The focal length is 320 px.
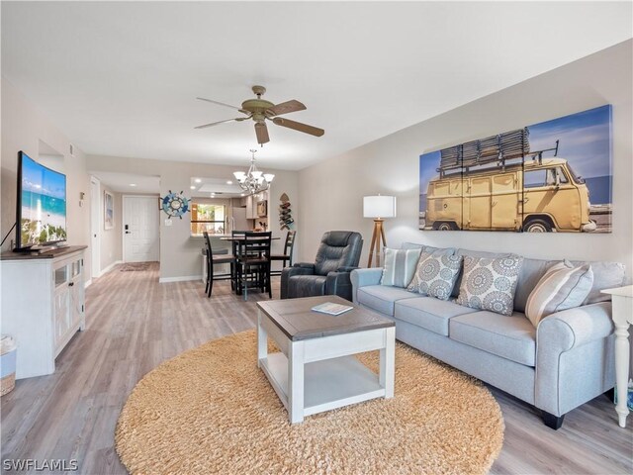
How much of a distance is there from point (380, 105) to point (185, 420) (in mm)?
3162

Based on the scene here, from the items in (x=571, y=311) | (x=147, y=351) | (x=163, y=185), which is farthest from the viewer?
(x=163, y=185)

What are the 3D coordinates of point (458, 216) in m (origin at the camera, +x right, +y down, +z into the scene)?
(1.46, -0.22, 3.35)

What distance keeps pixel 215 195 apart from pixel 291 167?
4.50m

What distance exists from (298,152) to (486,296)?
3.91m

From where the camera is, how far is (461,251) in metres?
3.06

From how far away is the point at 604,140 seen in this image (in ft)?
7.41

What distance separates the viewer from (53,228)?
3195 millimetres

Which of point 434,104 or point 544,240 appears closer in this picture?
point 544,240

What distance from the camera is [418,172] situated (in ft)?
12.7

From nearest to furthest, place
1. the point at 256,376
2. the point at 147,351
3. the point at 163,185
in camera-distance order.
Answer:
1. the point at 256,376
2. the point at 147,351
3. the point at 163,185

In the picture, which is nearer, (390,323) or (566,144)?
(390,323)

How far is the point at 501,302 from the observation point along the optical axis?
2.37 m

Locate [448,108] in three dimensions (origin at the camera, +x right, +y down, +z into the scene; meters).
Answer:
(1.38, -1.35, 3.40)

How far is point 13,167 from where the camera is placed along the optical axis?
9.46ft

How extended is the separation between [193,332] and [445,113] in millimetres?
3549

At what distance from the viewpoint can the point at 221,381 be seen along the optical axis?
2285 millimetres

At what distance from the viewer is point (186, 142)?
15.7 ft

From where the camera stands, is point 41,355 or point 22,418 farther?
point 41,355

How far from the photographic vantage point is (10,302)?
2.32 metres

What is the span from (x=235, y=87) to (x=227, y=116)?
77 centimetres

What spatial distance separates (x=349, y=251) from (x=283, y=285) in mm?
1055

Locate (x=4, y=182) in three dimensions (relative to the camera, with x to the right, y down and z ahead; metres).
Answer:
(-2.64, -0.46, 2.74)
